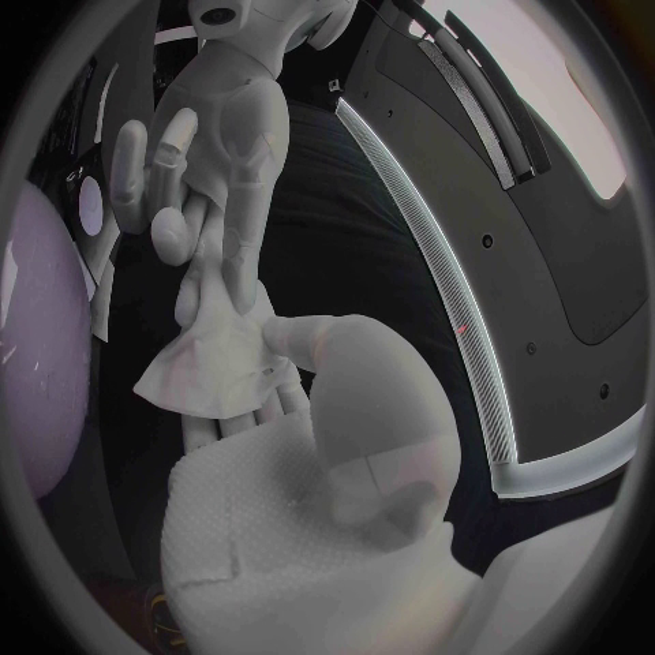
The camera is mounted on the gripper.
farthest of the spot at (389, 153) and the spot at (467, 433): the spot at (389, 153)
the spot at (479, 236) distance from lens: 0.952 m
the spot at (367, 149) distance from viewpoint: 1.516 m
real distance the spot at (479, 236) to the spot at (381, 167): 0.991 m
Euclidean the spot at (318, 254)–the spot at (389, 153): 1.355 m
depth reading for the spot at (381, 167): 1.411 m
